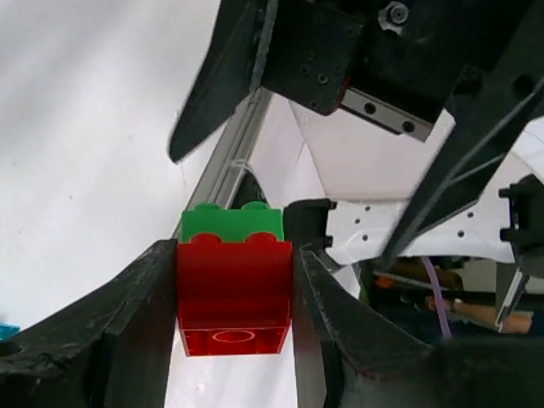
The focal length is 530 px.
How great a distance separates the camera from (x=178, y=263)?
0.456ft

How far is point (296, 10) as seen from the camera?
23.2 centimetres

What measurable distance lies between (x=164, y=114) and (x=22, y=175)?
205 millimetres

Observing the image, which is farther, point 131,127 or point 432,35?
point 131,127

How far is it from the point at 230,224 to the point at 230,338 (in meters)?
0.034

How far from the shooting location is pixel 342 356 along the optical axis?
0.072 meters

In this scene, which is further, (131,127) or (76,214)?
(131,127)

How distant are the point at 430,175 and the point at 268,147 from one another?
0.626 m

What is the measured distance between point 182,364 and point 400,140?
52.6 cm

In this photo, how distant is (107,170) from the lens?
1.604 ft

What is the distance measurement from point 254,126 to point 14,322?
1.517 feet

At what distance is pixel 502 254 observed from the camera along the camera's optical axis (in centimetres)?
51.0

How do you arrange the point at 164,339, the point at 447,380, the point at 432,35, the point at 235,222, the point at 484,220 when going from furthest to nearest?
1. the point at 484,220
2. the point at 432,35
3. the point at 235,222
4. the point at 164,339
5. the point at 447,380

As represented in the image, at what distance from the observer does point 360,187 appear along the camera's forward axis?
100.1 centimetres

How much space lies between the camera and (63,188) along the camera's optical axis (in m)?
0.438

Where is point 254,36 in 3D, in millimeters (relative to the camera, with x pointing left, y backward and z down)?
(8, -220, -71)

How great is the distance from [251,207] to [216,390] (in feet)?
1.771

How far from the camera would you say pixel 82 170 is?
0.458m

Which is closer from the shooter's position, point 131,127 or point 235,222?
point 235,222

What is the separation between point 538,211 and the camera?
498mm

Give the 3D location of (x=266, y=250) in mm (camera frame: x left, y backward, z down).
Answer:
(2, -143, 12)

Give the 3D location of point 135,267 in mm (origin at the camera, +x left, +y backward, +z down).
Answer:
(32, -120, 15)

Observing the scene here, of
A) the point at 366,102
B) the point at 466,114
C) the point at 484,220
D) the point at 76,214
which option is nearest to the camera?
the point at 466,114
